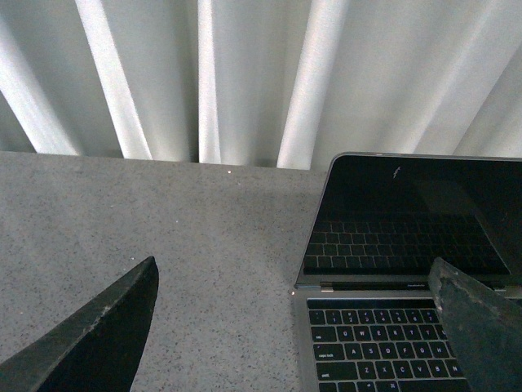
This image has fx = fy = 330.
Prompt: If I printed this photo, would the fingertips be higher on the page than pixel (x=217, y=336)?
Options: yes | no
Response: yes

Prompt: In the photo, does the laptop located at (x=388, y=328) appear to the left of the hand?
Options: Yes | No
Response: No

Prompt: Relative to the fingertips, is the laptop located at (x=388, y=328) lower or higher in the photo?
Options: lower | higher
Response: lower

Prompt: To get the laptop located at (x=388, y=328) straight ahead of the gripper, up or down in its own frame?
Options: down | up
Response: down

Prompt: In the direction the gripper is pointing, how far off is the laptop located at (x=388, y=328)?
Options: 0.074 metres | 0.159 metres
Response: 0.159 metres

